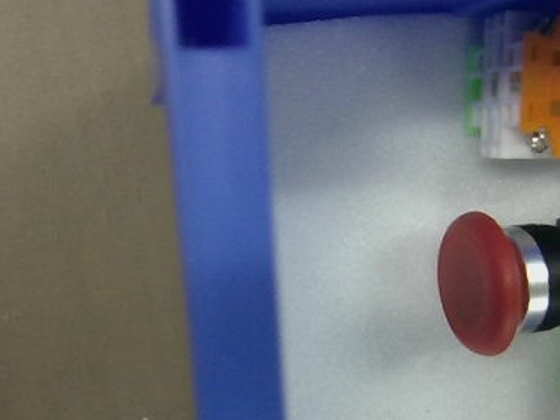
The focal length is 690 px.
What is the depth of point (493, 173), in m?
0.238
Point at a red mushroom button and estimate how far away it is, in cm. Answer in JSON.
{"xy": [491, 284], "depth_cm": 20.6}
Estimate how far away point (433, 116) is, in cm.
23.3
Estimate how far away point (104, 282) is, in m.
0.233
